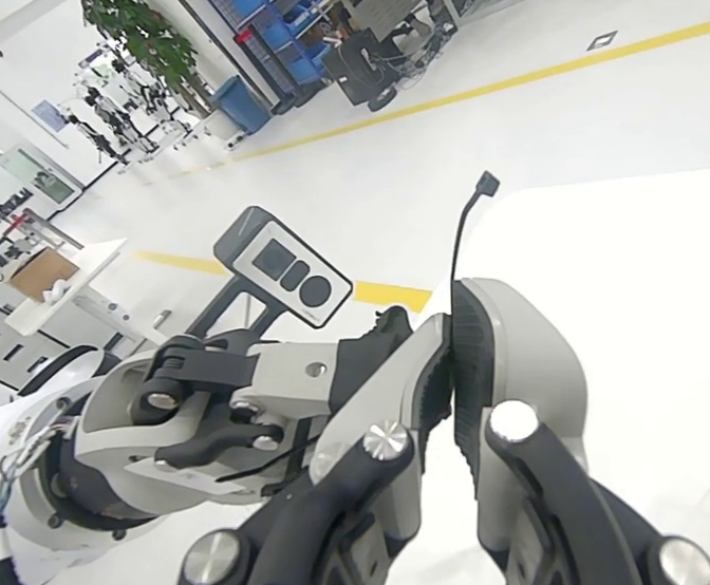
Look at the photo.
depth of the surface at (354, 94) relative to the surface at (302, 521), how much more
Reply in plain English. That's about 3.78 m.
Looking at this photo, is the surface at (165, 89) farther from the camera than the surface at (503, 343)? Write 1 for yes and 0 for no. 1
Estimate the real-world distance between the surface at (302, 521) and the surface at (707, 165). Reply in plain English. Straight line: 1.66 m.
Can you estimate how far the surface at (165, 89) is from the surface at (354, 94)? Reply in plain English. Approximately 2.98 m.
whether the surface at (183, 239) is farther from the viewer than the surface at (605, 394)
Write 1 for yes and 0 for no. 1
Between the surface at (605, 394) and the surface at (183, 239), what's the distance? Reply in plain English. Roughly 4.18 m in a straight line.
